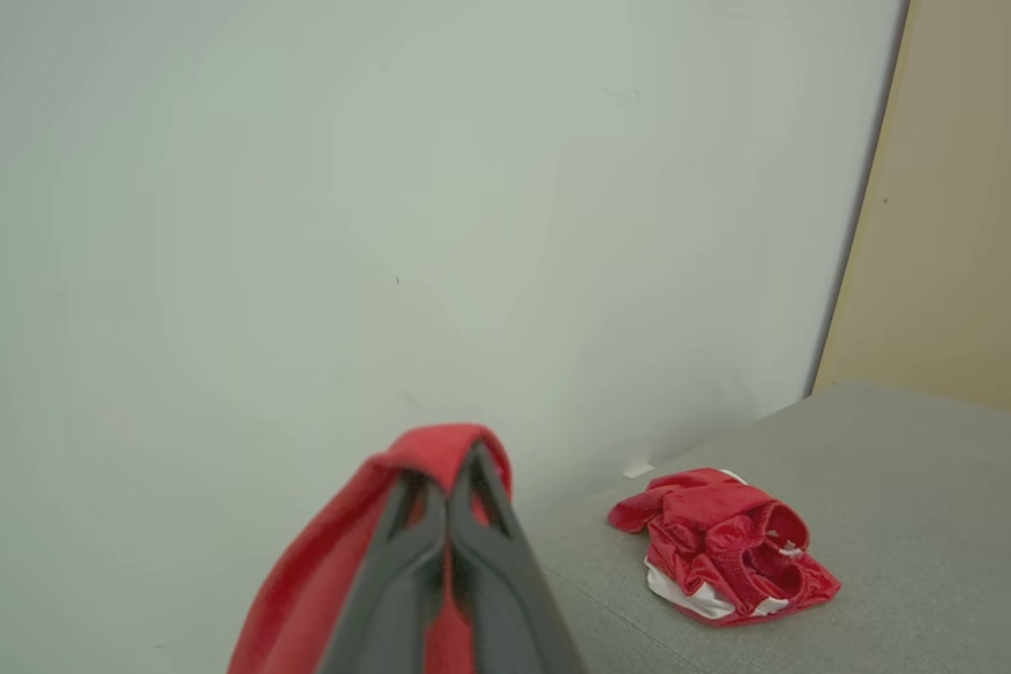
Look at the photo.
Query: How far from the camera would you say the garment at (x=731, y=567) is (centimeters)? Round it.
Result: 51 cm
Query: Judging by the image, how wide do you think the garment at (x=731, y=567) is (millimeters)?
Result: 153 mm
